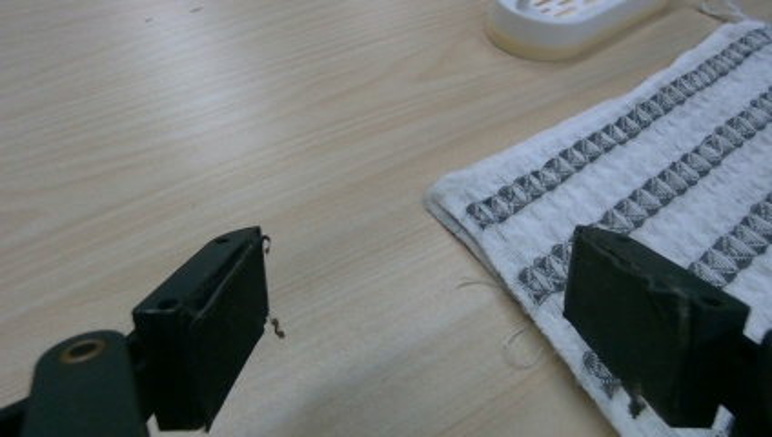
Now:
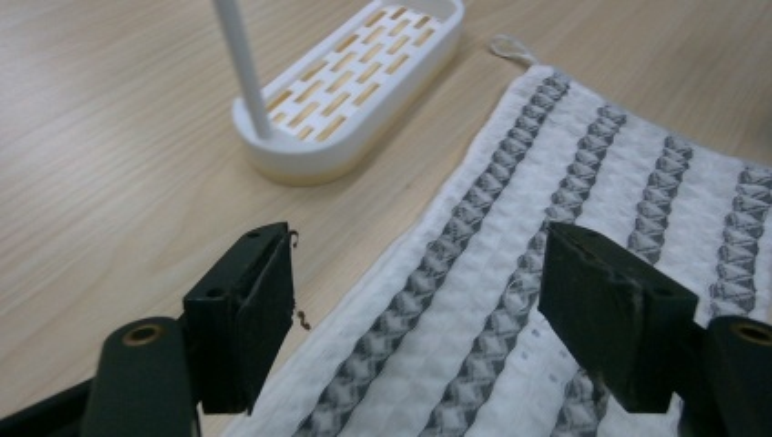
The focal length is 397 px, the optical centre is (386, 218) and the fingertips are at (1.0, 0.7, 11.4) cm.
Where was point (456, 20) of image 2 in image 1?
out of view
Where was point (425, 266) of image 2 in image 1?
[632, 115]
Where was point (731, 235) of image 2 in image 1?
out of view
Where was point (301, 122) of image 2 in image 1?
[542, 5]
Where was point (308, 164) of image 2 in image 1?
[542, 35]
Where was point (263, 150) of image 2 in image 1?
[509, 11]
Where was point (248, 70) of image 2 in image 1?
out of view
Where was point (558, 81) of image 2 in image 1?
[767, 32]
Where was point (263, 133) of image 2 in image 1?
[519, 6]
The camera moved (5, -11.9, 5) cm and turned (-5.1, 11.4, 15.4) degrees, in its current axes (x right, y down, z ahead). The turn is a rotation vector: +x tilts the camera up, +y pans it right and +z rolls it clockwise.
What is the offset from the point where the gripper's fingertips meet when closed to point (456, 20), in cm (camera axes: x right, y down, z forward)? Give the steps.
In image 1: out of view, so can't triangulate
Depth by eye ≈ 23.1 cm
Right of the camera = (x − centre x) × depth ÷ focal length = (456 − 386) × 23.1 ÷ 397 = 4.1 cm
Down from the camera = (y − centre y) × depth ÷ focal length = (20 − 218) × 23.1 ÷ 397 = -11.5 cm
From the fingertips = (right, down, depth) − fingertips = (4.1, -11.5, 23.1) − (1.0, 0.7, 11.4) = (3.1, -12.2, 11.7) cm
Between the fingers? no
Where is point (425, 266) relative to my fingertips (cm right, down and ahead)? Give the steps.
In image 1: (632, 115)
Lens distortion: small
Corrected for the turn = (632, 115) rotated by (5.1, -11.4, -15.4) degrees = (503, 39)
Shift in y = 39 − 266 = -227 px
Pixels from centre = 39 − 218 = -179 px
Depth = (focal length × move down − pixels from centre × move ahead) ÷ shift = (397 × (-11.9) − (-179) × 5) ÷ (-227) = (-4724.3 − (-895)) ÷ (-227) = -3829.3 ÷ (-227) = 16.9 cm
Right of the camera = (x − centre x) × depth ÷ focal length = (425 − 386) × 16.9 ÷ 397 = 1.7 cm
Down from the camera = (y − centre y) × depth ÷ focal length = (266 − 218) × 16.9 ÷ 397 = 2.0 cm
From the fingertips = (right, down, depth) − fingertips = (1.7, 2.0, 16.9) − (1.0, 0.7, 11.4) = (0.7, 1.3, 5.5) cm
Between the fingers? no
